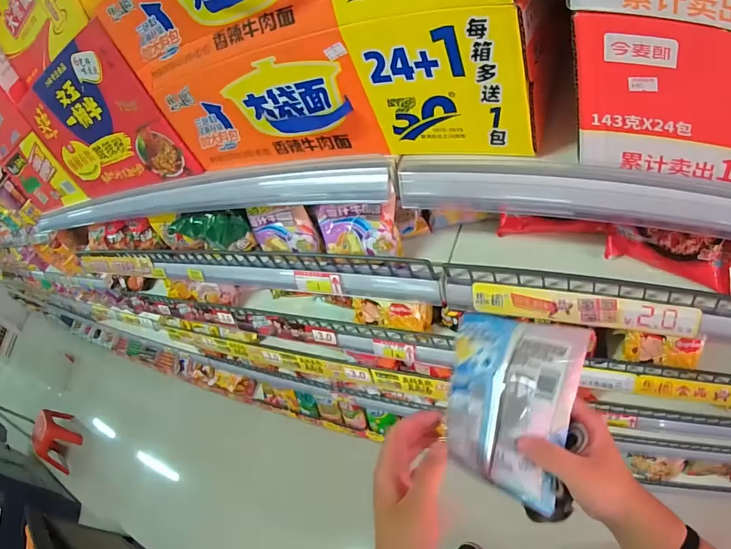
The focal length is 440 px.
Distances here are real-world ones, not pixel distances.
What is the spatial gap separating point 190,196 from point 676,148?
634 millimetres

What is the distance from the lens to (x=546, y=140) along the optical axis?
36.8cm

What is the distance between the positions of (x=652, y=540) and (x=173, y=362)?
2.264 metres

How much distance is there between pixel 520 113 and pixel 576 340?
192mm

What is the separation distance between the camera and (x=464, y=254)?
575 mm

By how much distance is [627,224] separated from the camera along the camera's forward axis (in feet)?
1.500

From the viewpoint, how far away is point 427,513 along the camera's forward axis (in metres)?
0.319

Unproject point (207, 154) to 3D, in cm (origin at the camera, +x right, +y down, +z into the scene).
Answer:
(-21.9, -16.0, 54.9)

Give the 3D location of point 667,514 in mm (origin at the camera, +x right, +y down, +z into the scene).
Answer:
(264, 218, 284)

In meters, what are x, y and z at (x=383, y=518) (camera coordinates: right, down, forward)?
(0.005, 0.201, 0.329)

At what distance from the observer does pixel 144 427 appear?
238.0 centimetres

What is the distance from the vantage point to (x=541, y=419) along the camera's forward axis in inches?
12.54

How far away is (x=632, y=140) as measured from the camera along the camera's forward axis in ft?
0.944

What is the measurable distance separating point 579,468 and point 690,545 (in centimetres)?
15.6

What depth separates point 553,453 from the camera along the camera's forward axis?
0.314 metres

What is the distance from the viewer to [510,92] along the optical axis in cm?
31.4

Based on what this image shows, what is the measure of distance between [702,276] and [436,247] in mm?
356

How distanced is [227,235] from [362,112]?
1.150 ft
